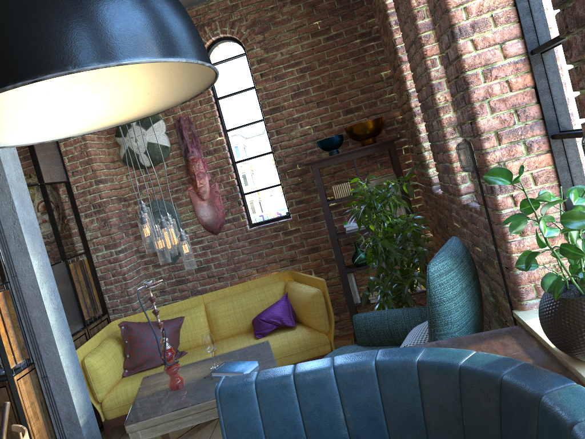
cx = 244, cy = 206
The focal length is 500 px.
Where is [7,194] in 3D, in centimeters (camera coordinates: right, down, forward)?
(-161, -8, 343)

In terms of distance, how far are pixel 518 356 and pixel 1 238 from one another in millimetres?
3154

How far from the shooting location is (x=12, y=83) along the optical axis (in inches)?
27.6

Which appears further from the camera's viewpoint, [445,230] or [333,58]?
[333,58]

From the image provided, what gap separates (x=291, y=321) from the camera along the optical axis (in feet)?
13.5

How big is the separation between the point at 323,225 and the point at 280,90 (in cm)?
128

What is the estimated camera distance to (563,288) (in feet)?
5.03

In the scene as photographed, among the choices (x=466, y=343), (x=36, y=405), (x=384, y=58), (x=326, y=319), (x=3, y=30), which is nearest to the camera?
(x=3, y=30)

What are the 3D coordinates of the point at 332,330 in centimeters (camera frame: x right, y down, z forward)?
(68, 96, 392)

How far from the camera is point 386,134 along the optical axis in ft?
14.4

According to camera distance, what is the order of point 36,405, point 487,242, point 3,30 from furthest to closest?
point 36,405 > point 487,242 > point 3,30

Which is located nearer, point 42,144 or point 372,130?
point 372,130

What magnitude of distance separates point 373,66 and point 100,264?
3.00 m

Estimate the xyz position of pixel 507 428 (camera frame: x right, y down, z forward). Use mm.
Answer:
(839, 709, 1606)

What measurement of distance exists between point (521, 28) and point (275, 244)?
117 inches

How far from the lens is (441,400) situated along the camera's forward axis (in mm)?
1837

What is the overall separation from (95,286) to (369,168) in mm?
2700

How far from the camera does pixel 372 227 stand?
345 cm

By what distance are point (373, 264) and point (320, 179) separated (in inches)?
37.6

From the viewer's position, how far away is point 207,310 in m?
4.48

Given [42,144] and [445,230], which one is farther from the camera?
[42,144]

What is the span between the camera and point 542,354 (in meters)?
1.77

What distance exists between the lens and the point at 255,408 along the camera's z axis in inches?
83.3
